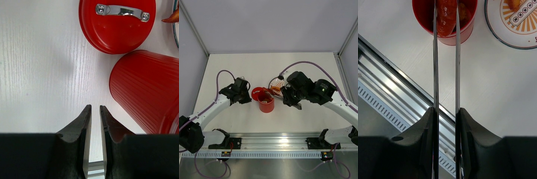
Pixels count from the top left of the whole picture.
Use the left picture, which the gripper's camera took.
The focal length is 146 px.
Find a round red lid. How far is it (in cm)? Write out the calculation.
Position in the image: (116, 33)
Edges: (81, 27), (152, 27)
Size in the image = 152 - 81 = 71 px
True size ~ 10.2 cm
Distance from the camera = focal length * true size / size in the image = 146 * 10.2 / 71 = 21.0 cm
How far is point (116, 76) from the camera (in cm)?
22.2
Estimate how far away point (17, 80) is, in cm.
20.0
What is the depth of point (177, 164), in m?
0.030
